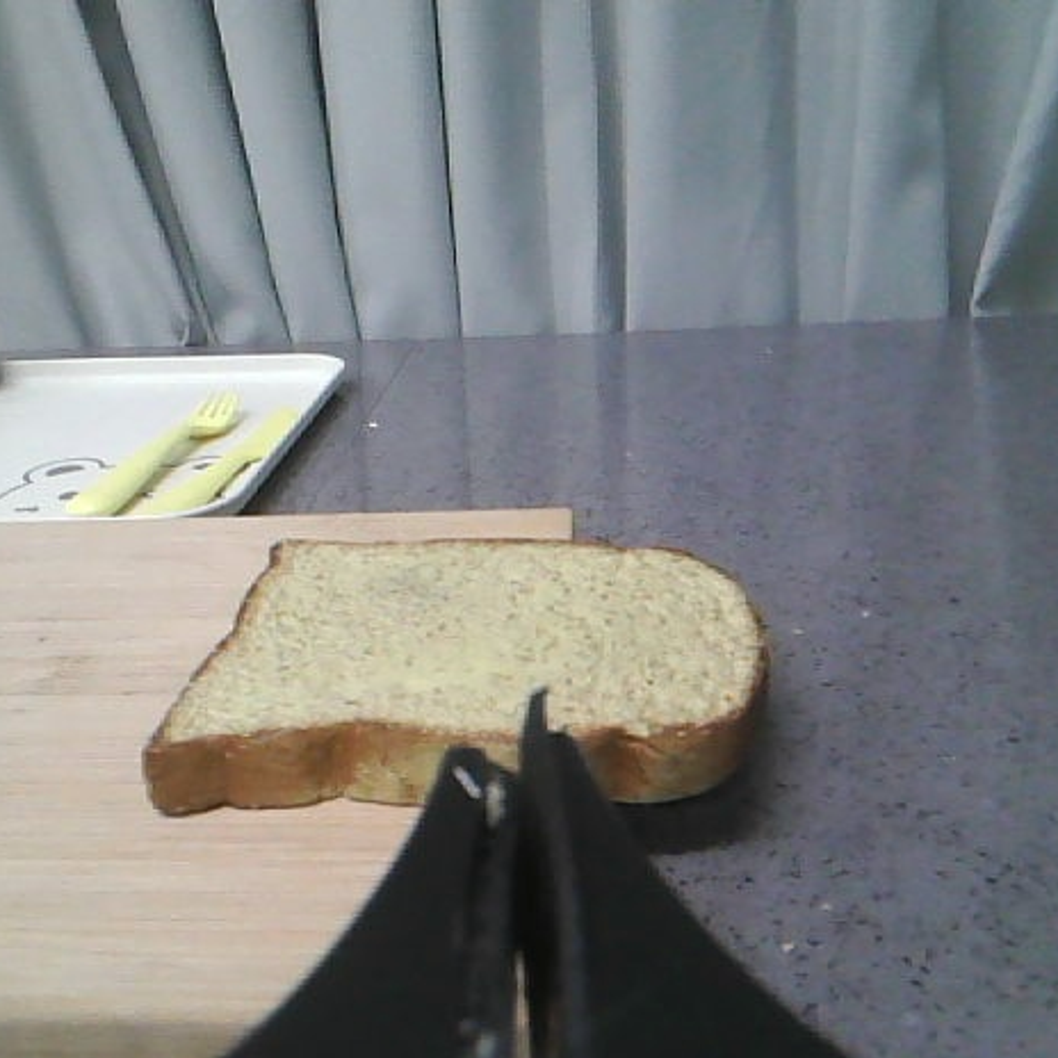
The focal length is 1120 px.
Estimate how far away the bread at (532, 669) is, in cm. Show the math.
Real size ≈ 13.9 cm
Edge pixels: (192, 678), (764, 664)
Apparent size = √((764 - 192)² + (678 - 664)²) = 572 px
Distance = focal length × real size / apparent size = 1120 × 13.9 / 572 = 27.2 cm
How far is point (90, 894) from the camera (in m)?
0.23
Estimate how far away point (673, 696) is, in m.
0.26
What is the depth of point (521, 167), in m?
0.74
